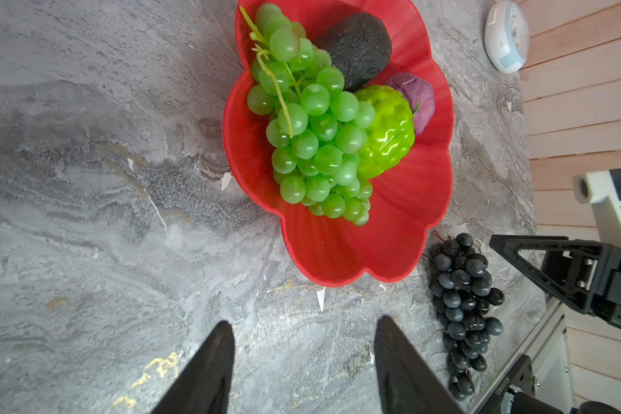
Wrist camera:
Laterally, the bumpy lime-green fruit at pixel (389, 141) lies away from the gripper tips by 6 centimetres right.
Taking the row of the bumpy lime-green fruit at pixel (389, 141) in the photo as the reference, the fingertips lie below it.
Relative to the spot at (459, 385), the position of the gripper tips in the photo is higher.
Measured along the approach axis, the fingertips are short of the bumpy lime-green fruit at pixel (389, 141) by 14 centimetres.
